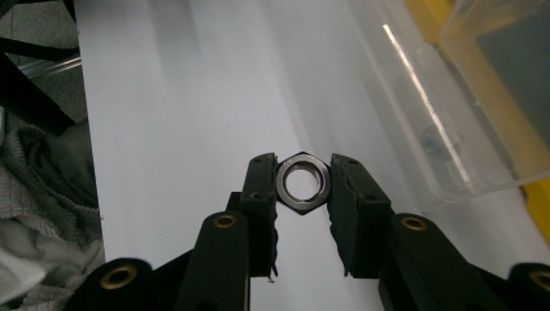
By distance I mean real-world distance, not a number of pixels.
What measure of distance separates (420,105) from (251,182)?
0.617 ft

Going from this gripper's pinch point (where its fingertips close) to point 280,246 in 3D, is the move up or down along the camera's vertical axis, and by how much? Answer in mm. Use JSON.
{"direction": "down", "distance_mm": 58}

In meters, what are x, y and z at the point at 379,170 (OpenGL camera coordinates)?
(0.077, -0.011, -0.207)

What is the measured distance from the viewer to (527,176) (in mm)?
185

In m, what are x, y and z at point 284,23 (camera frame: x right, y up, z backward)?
(0.010, 0.124, -0.265)

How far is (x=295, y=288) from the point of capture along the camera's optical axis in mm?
190

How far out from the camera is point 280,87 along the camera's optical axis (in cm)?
24.2

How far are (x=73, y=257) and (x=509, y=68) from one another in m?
0.432

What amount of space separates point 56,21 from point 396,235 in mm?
1537

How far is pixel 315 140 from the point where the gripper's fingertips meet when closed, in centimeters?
11.4

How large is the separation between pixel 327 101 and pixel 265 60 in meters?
0.070

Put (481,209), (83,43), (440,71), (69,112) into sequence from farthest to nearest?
1. (69,112)
2. (83,43)
3. (440,71)
4. (481,209)

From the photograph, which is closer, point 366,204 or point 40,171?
point 366,204

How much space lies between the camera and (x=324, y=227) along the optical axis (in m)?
0.200

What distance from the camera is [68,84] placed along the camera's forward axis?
1037mm

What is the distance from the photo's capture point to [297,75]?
0.244 m

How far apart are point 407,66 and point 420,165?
0.279ft

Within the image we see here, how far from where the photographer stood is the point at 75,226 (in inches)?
12.56

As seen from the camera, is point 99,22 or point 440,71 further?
point 99,22

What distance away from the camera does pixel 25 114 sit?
1.501 ft

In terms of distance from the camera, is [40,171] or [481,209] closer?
[481,209]

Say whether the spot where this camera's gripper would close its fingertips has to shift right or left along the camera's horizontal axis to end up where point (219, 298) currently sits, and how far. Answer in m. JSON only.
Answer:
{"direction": "left", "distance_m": 0.018}

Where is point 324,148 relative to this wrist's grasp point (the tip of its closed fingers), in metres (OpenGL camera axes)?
(0.030, 0.012, -0.107)

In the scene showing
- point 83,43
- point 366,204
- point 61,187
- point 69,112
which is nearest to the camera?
point 366,204

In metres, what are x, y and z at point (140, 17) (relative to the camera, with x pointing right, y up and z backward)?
(-0.140, 0.144, -0.292)

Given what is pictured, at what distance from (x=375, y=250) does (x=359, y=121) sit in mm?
162

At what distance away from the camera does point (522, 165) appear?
19.4cm
